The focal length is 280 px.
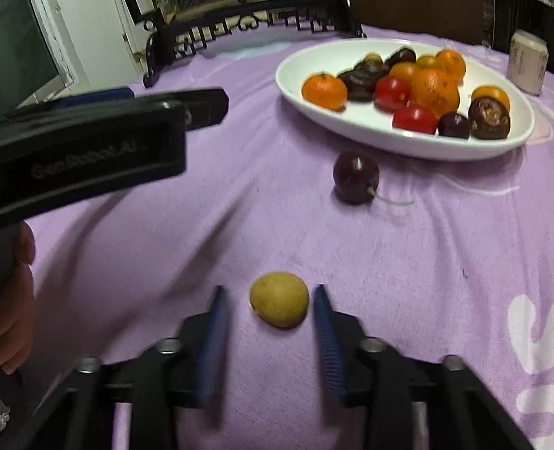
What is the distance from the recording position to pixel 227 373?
0.368ft

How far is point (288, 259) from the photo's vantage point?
14.7cm

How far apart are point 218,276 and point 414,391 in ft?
0.369

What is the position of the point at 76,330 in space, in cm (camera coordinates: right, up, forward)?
(-12.6, -6.7, 13.3)

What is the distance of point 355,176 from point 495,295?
0.338 ft

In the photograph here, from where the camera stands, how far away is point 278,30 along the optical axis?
0.419 meters

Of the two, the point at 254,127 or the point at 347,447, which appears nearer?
the point at 347,447

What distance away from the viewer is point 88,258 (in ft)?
0.556

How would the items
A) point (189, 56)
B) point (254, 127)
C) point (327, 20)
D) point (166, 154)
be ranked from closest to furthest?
1. point (166, 154)
2. point (254, 127)
3. point (327, 20)
4. point (189, 56)

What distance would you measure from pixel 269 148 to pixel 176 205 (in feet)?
0.276

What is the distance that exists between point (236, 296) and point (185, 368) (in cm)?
6.5

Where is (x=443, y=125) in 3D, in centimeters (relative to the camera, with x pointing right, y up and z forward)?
(11.5, 6.8, 15.9)

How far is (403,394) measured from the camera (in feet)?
0.187

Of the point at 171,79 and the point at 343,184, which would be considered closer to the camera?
the point at 343,184

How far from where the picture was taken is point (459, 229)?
139mm

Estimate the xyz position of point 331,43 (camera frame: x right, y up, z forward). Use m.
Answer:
(0.069, 0.227, 0.291)

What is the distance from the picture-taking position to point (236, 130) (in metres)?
0.239

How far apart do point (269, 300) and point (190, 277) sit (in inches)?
2.23

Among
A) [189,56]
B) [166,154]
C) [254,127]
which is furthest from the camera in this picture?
[189,56]

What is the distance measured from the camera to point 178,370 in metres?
0.072

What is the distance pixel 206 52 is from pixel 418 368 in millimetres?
558

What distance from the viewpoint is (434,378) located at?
0.067 metres
